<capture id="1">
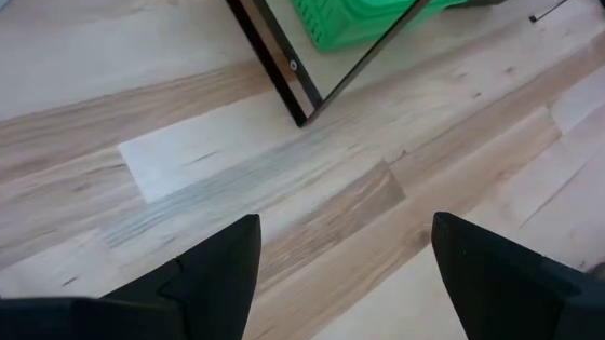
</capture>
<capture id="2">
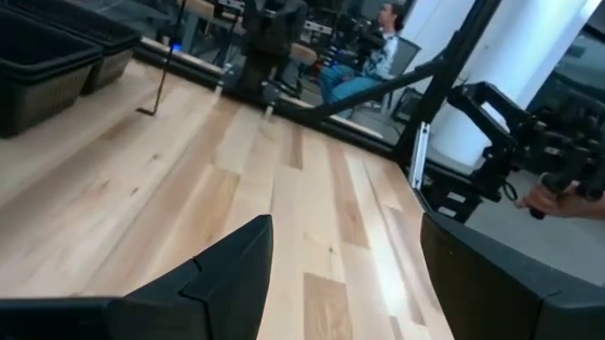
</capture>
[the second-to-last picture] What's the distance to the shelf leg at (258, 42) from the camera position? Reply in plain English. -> 29.1 cm from the camera.
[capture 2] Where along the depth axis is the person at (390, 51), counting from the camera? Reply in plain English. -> Maybe 247.2 cm.
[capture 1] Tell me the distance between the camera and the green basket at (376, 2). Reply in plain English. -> Looks like 19.2 cm.
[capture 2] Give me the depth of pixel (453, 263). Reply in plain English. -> 8.5 cm, roughly.
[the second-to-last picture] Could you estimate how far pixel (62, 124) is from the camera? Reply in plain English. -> 22.1 cm from the camera.
